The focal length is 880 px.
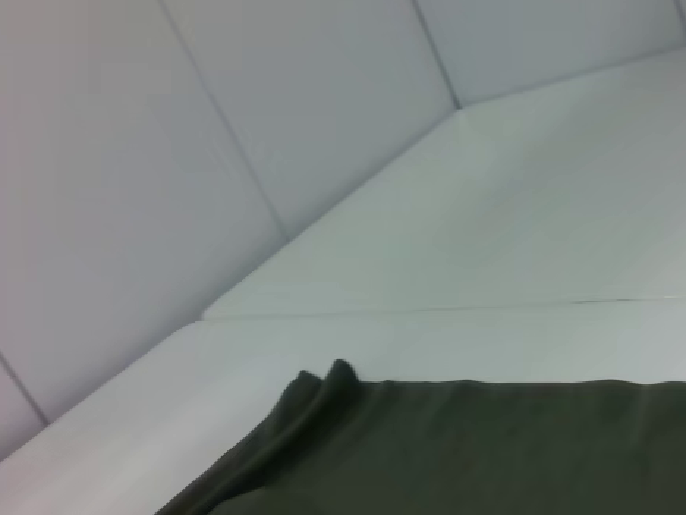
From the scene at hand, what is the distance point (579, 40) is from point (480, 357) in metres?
0.681

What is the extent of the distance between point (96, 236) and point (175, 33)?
0.273 metres

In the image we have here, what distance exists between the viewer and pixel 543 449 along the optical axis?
0.509 meters

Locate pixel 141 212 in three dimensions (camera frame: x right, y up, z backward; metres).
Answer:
(-0.240, 0.054, -1.081)

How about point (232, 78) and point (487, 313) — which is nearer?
point (487, 313)

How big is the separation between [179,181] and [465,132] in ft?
1.322

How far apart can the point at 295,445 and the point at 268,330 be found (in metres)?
0.284

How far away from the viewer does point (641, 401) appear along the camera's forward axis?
507mm

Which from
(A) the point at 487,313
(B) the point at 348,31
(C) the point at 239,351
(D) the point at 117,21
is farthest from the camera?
(B) the point at 348,31

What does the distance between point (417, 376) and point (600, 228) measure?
0.218 meters

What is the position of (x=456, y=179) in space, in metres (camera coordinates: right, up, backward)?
(0.138, 0.094, -1.071)

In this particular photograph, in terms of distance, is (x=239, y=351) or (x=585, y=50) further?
(x=585, y=50)

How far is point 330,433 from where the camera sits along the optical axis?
2.111 feet

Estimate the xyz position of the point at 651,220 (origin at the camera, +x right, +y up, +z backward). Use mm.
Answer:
(252, 30, -717)

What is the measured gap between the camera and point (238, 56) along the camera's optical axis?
3.832ft

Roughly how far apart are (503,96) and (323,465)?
83.9 centimetres

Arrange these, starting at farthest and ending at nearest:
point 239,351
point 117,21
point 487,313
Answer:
point 117,21 → point 239,351 → point 487,313

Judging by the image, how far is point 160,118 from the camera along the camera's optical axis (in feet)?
3.610

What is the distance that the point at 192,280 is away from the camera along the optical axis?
1.117 metres

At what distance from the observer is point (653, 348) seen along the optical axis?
551 millimetres

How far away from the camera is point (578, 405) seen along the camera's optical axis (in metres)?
0.533

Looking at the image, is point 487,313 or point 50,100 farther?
point 50,100

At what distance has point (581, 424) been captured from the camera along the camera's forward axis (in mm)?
514
